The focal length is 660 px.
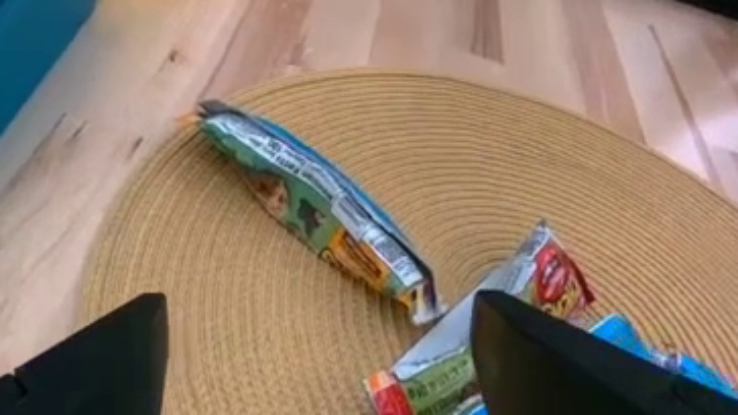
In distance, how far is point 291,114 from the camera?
338 mm

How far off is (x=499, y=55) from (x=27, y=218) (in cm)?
32.2

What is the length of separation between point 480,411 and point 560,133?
23.8cm

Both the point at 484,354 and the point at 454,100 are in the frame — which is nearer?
the point at 484,354

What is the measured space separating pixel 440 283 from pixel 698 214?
18.4 centimetres

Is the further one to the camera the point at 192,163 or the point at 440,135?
the point at 440,135

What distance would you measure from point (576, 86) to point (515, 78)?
0.04 metres

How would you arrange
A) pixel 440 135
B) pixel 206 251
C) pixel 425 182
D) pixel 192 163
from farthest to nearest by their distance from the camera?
pixel 440 135, pixel 425 182, pixel 192 163, pixel 206 251

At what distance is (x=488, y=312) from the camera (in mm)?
103

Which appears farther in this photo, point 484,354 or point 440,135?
point 440,135

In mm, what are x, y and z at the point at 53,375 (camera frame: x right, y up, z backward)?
(-36, -19, -70)

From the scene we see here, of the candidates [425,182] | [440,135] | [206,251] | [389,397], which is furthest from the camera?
[440,135]

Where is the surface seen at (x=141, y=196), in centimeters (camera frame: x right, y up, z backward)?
(-9.6, 0.5, -26.6)

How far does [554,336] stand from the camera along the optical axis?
91mm

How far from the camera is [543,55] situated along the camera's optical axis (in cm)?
47.4

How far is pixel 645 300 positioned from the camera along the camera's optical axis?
32.6cm

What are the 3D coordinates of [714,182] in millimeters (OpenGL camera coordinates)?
(202, 15, -426)

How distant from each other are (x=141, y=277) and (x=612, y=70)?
0.38 m

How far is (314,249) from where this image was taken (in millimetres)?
274

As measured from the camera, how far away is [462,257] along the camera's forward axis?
0.31 m

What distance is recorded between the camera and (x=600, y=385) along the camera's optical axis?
0.253ft

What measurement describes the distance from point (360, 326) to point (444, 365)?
0.04 m

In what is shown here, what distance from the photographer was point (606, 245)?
34.7cm
